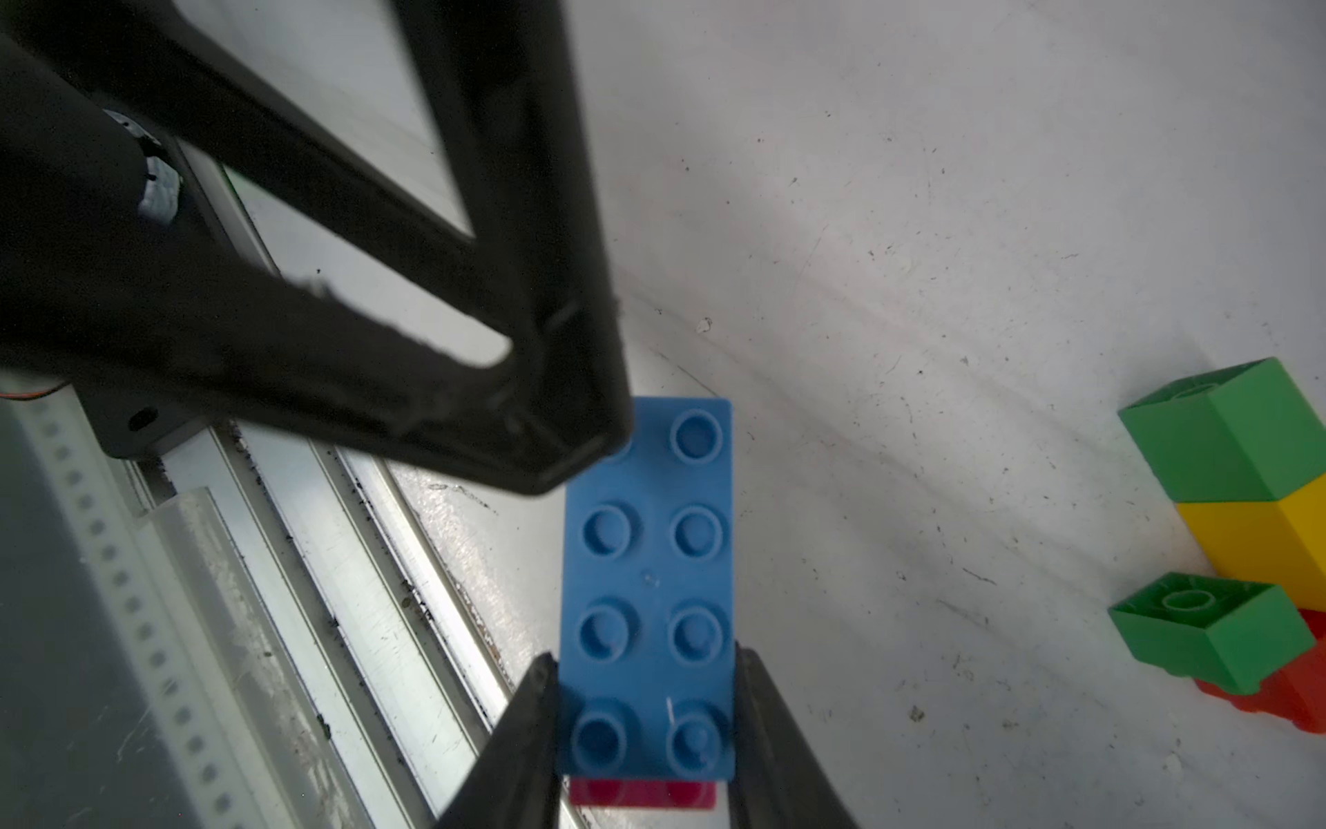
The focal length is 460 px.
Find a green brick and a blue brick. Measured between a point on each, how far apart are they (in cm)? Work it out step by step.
Green brick: pixel (1185, 617), depth ≈ 16.4 cm
Blue brick: pixel (646, 669), depth ≈ 8.3 cm
Difference in the image plane ≈ 19.3 cm
Depth difference = 16.4 - 8.3 = 8.1 cm
Distance = sqrt(difference in the image plane^2 + depth difference^2) = sqrt(19.3^2 + 8.1^2) = 20.9 cm
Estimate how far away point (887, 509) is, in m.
0.185
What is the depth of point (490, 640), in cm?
17.3
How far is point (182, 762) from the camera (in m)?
0.162
